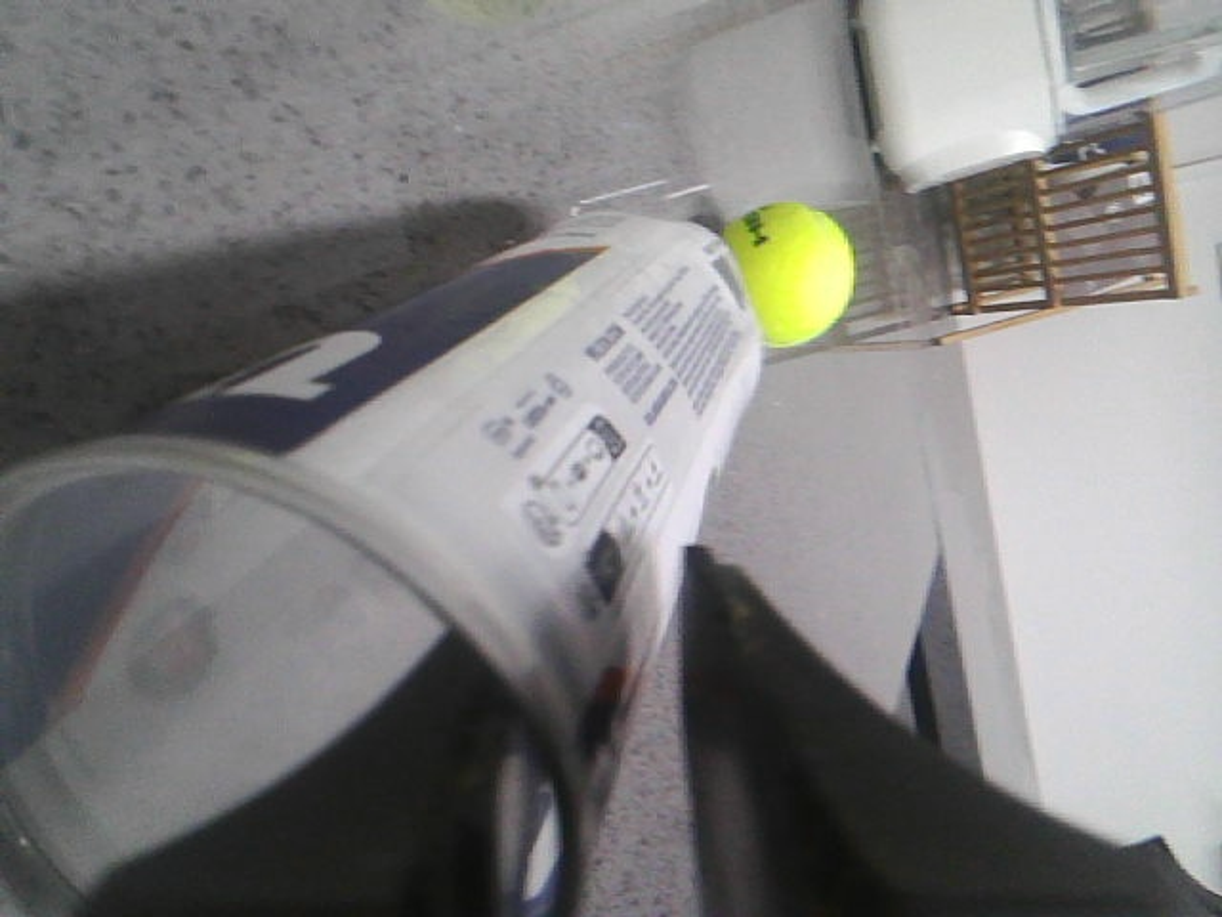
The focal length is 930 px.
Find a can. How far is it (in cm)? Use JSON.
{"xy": [379, 635], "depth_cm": 16.4}
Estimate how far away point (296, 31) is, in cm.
20.3
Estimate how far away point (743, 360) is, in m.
0.22
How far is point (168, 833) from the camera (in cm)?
13.6
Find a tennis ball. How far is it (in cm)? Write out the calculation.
Location: (791, 249)
Edge pixels: (773, 205), (824, 330)
Apparent size = sqrt((824 - 773)^2 + (330 - 205)^2) = 135 px
True size: about 6.2 cm
Distance = focal length * true size / apparent size = 930 * 6.2 / 135 = 42.7 cm
